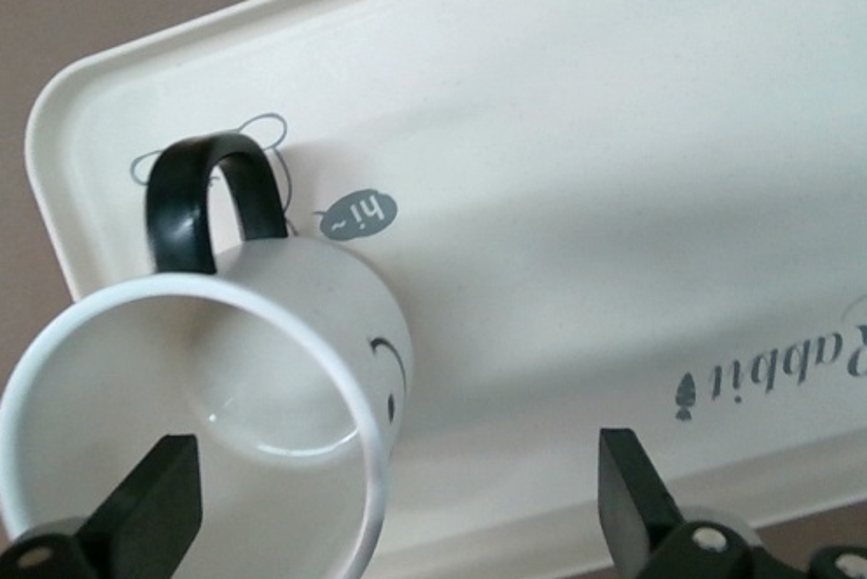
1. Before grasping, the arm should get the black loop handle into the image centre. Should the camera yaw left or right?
Left
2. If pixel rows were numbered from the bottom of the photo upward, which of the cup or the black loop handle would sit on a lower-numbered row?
The cup
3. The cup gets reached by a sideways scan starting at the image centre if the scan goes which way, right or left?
Left
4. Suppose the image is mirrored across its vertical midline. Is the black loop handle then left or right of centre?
Right
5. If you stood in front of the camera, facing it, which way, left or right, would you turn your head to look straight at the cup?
Right
